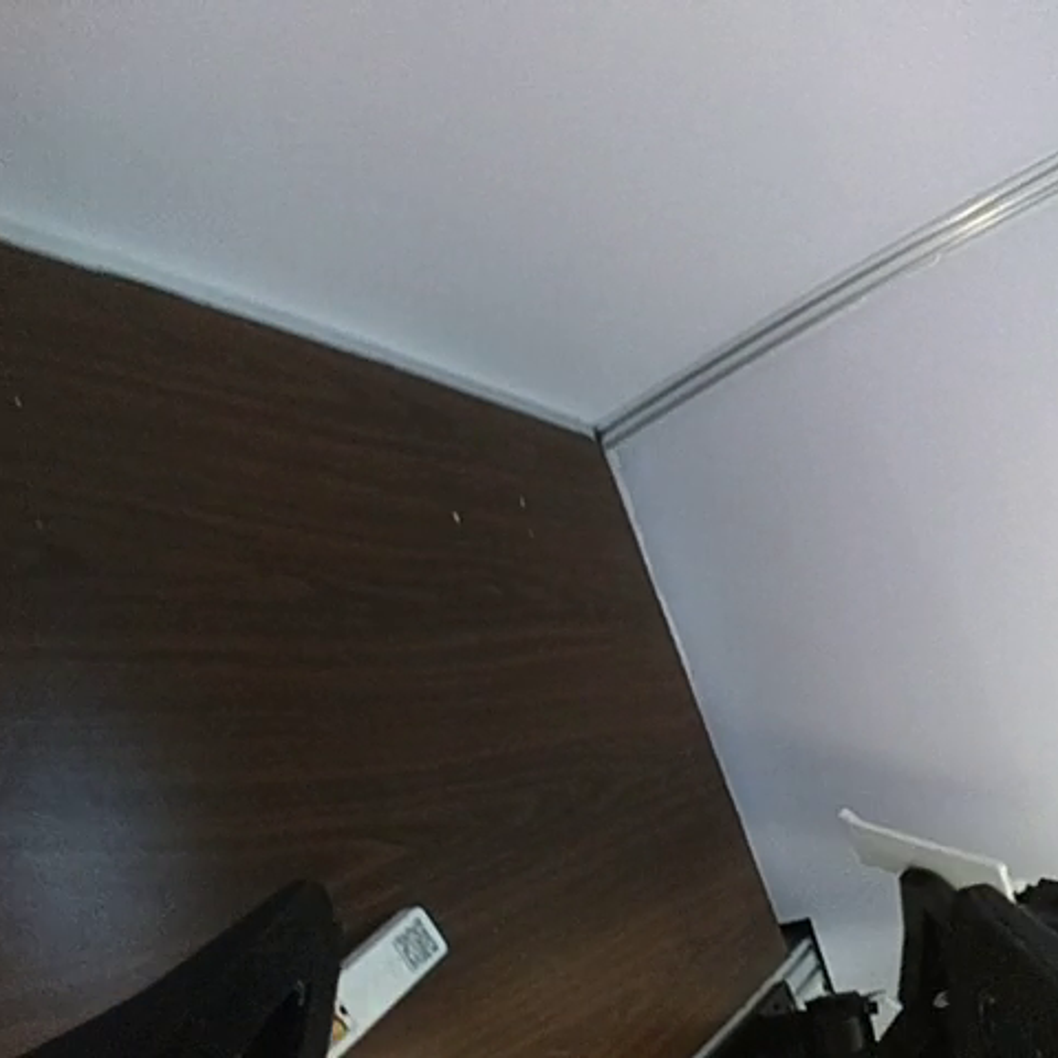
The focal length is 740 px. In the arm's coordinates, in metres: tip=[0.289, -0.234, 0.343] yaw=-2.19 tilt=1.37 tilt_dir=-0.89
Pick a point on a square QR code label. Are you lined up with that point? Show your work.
Square QR code label: at (417, 946)
Going straight down, the gripper lands at: (69, 982)
Error right in the image ≈ 0.189 m
Error up in the image ≈ 0.089 m
Image right, in the arm's axes = (cos(yaw), sin(yaw)) = (cos(-2.19), sin(-2.19)) = (-0.580, -0.814)
Image up, in the arm's axes = (-sin(yaw), cos(yaw)) = (0.814, -0.580)
Move = error right × image right + error up × image up = 0.189 × (-0.580, -0.814) + 0.089 × (0.814, -0.580) = (-0.037, -0.205) m
Target = tip + move = (0.289, -0.234) + (-0.037, -0.205) = (0.252, -0.439) m
Length of the move = √((-0.037)² + (-0.205)²) = 0.208 m
Lined up (within 0.02 m)? 0.208 ≥ 0.02, so no
